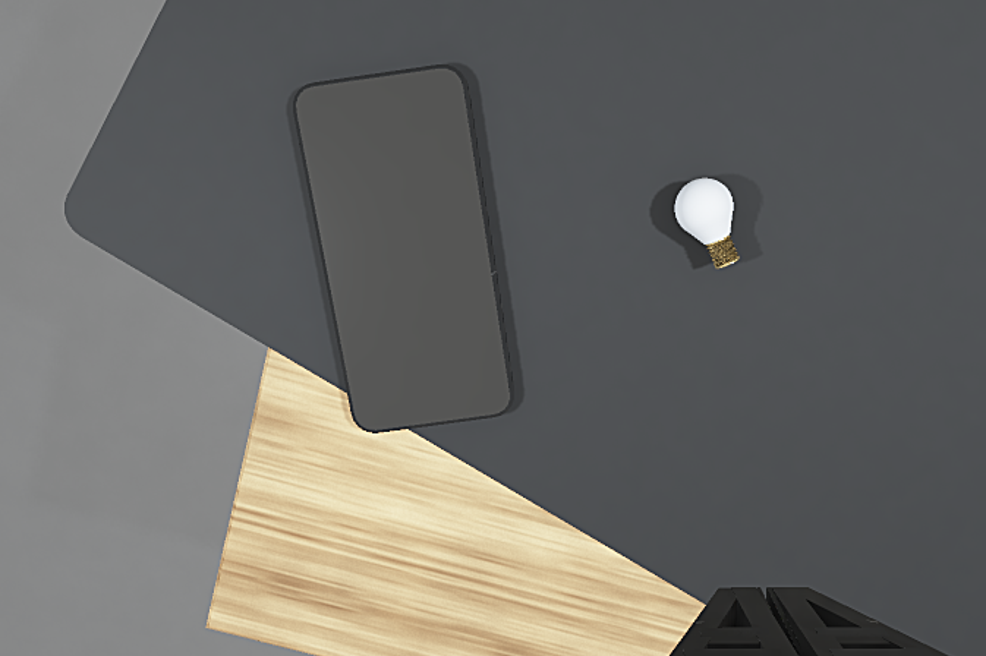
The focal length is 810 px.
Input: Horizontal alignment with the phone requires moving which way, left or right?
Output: left
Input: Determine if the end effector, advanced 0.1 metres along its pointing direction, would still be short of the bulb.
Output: Yep.
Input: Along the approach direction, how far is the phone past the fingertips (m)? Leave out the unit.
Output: 0.26
